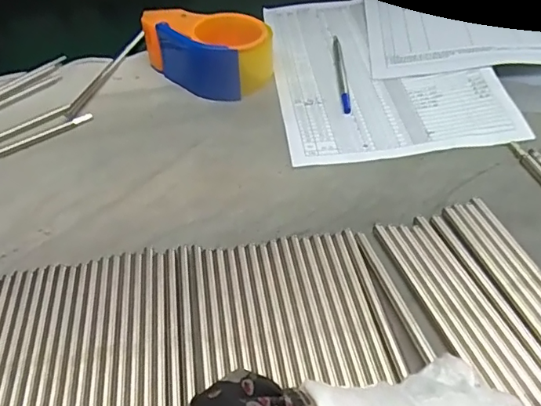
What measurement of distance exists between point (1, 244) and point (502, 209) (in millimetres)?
388

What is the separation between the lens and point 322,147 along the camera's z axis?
463 millimetres

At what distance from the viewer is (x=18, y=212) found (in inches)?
16.78

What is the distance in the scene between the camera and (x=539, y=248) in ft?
1.209

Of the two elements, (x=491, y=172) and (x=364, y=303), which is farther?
(x=491, y=172)

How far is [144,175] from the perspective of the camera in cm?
44.7

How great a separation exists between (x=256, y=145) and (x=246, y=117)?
48mm

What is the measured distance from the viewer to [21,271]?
1.237 ft

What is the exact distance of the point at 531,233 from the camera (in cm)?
37.7

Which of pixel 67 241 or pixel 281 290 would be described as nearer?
pixel 281 290

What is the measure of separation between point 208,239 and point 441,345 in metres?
0.177

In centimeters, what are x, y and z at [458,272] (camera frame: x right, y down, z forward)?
(12.6, 4.6, 35.2)

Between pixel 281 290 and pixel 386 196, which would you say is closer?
pixel 281 290

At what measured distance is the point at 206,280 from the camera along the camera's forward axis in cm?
36.1

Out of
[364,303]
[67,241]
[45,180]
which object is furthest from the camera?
[45,180]

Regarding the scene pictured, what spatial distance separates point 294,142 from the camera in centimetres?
46.8

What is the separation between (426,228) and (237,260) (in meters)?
0.140

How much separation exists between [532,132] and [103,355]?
38.8 cm

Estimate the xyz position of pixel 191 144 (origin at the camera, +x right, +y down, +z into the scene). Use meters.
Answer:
(-0.074, -0.055, 0.481)

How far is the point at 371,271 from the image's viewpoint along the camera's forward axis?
355 millimetres

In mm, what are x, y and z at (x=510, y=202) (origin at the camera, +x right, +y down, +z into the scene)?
(181, 0, 396)

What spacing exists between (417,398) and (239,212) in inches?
8.29

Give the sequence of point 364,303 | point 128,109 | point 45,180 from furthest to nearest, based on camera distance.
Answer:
point 128,109, point 45,180, point 364,303
